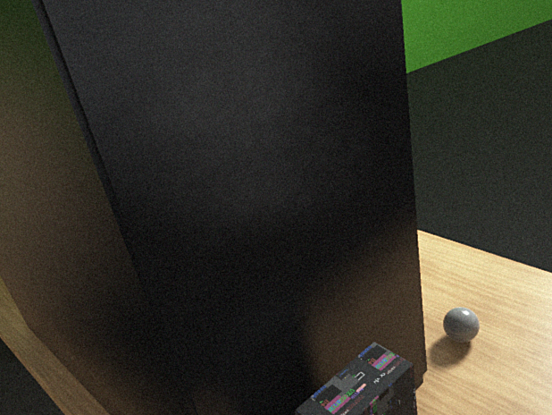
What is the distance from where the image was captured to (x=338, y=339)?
0.473 metres

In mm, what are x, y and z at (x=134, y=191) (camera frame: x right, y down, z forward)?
(-76, -8, 304)

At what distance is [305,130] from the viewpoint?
0.382m

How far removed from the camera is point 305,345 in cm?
44.3

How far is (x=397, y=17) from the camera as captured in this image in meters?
0.425

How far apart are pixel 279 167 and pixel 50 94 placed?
14.9 cm

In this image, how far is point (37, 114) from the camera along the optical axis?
1.044 ft

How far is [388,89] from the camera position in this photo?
1.421ft

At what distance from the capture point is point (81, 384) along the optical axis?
69.5cm

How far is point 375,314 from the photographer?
0.502m

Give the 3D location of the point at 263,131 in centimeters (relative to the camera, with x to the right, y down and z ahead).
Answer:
(-0.8, -4.8, 35.7)

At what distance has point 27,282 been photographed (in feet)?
2.068

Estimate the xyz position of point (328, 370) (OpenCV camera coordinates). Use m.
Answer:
(0.044, 0.138, 0.474)
